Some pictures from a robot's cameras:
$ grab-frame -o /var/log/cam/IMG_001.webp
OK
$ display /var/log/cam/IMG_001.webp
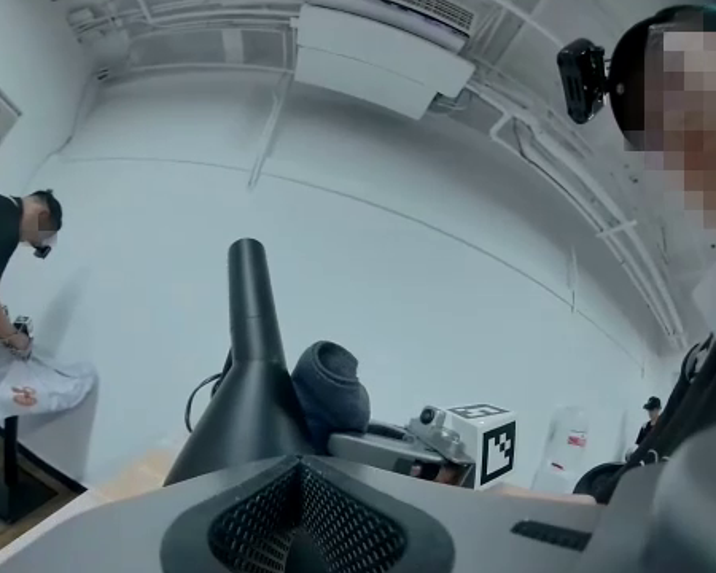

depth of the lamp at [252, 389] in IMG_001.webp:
13 centimeters.
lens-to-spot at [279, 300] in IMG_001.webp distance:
113 centimeters.
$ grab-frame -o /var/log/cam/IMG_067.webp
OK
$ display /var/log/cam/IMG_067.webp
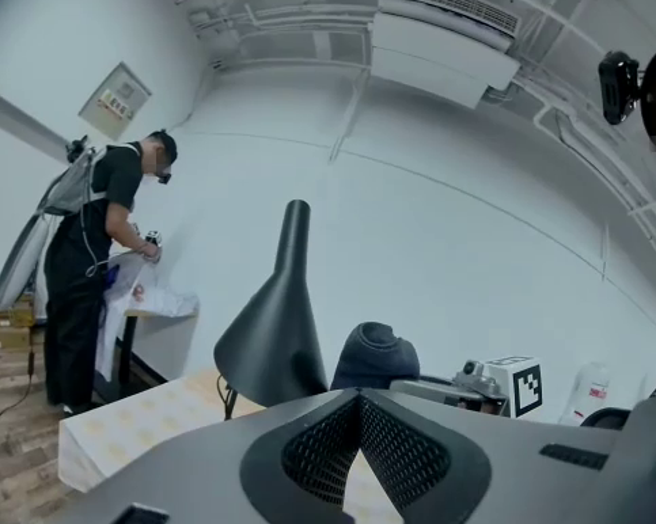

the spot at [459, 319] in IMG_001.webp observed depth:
143 centimeters.
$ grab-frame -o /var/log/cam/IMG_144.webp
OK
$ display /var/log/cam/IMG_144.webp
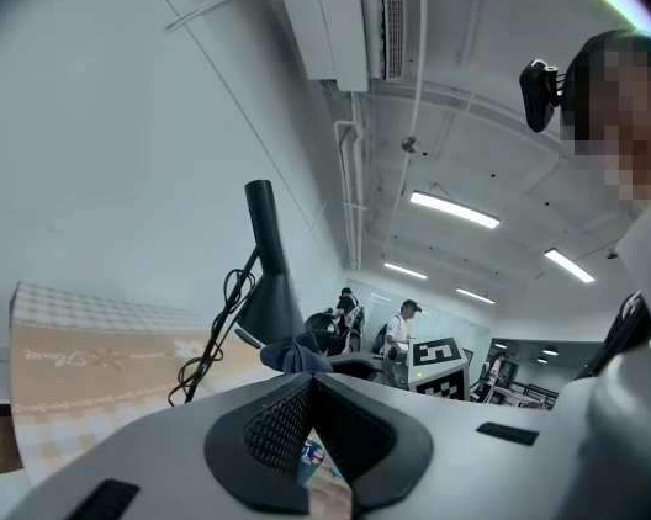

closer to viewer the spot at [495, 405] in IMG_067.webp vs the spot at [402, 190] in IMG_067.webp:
The spot at [495, 405] in IMG_067.webp.
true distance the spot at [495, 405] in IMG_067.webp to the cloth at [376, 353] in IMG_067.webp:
15 centimeters.
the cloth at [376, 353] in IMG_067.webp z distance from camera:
19 centimeters.
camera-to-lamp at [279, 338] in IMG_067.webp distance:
21 centimeters.
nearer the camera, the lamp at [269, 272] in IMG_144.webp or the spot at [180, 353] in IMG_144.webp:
The lamp at [269, 272] in IMG_144.webp.
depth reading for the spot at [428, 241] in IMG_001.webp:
152 centimeters.
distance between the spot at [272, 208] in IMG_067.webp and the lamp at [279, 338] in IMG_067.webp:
133 centimeters.
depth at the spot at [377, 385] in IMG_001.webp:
116 centimeters.
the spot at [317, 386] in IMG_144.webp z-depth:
9 centimeters.
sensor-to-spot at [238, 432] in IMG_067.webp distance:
6 centimeters.
